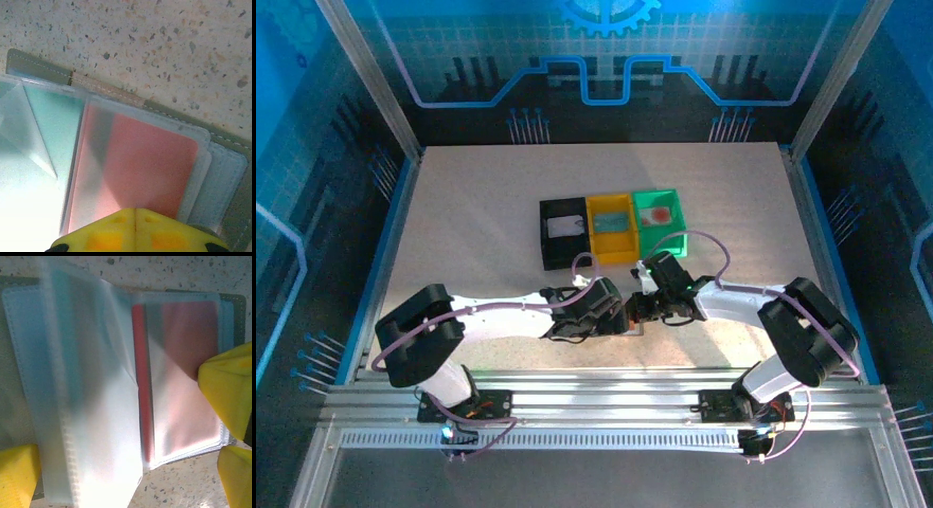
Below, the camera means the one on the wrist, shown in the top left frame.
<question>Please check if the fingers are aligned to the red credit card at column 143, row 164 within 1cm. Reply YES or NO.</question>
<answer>NO.</answer>
